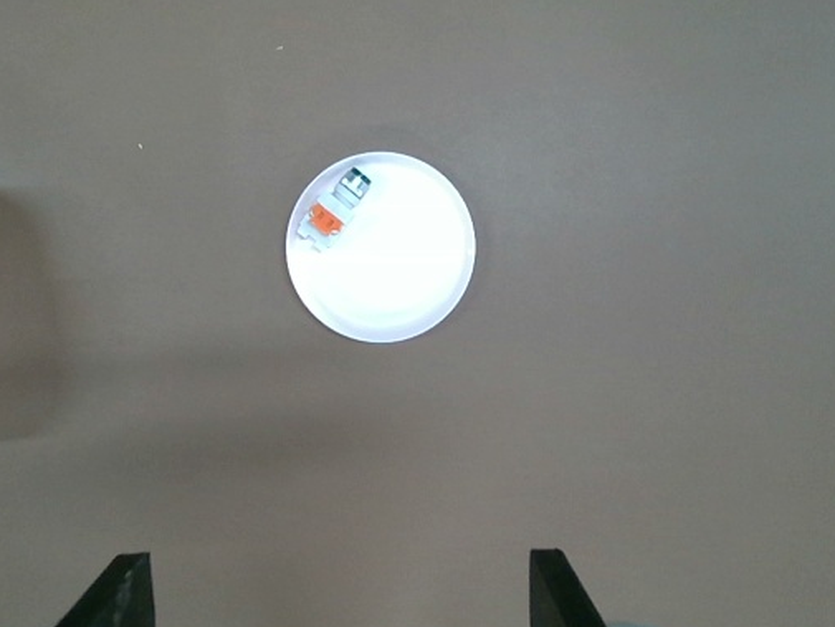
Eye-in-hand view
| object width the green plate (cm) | Not in the image. |
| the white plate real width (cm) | 18.5 |
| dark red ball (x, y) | No dark red ball in view. |
